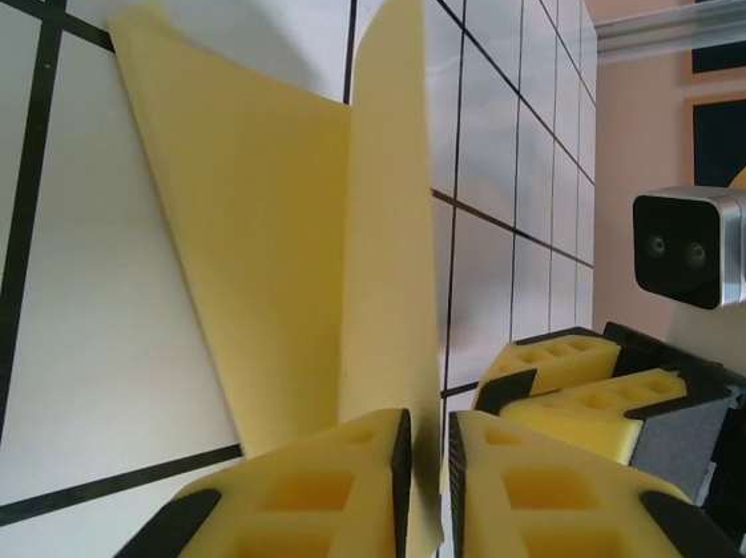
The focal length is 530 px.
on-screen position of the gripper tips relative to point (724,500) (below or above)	Above.
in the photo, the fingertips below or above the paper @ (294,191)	Below.
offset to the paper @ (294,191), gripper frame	Left 44 millimetres, up 11 millimetres and forward 91 millimetres.
